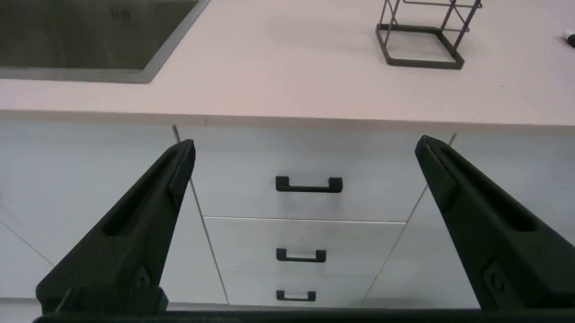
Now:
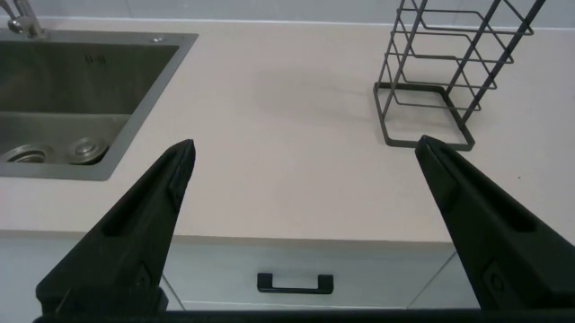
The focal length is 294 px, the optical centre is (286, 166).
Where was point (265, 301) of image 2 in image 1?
[280, 212]
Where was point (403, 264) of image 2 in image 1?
[404, 157]
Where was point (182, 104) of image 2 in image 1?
[206, 37]
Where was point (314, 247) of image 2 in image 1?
[329, 125]
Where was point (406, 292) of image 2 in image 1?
[407, 199]
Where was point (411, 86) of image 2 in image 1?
[409, 28]
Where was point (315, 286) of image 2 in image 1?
[327, 185]
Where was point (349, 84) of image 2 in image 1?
[353, 27]
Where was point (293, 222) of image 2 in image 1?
[310, 107]
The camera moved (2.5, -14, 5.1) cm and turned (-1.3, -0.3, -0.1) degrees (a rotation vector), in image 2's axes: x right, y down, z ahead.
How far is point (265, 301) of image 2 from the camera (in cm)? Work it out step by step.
In image 1: (280, 212)
Lens distortion: small
Without the rotation = (280, 212) rotated by (1.3, 0.3, 0.1) degrees = (281, 205)
Parallax in y = 205 - 301 = -96 px
Pixels from centre = 205 - 166 = 39 px
Depth = (focal length · move down - pixels from centre · move ahead) / parallax = (294 · (-14) - 39 · 5.1) / (-96) = (-4116 - 198.9) / (-96) = -4314.9 / (-96) = 44.9 cm
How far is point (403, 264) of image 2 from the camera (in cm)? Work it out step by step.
In image 1: (404, 157)
Lens distortion: small
Without the rotation = (404, 157) rotated by (1.3, 0.3, 0.1) degrees = (406, 150)
Parallax in y = 150 - 264 = -114 px
Pixels from centre = 150 - 166 = -16 px
Depth = (focal length · move down - pixels from centre · move ahead) / parallax = (294 · (-14) - (-16) · 5.1) / (-114) = (-4116 - (-81.6)) / (-114) = -4034.4 / (-114) = 35.4 cm
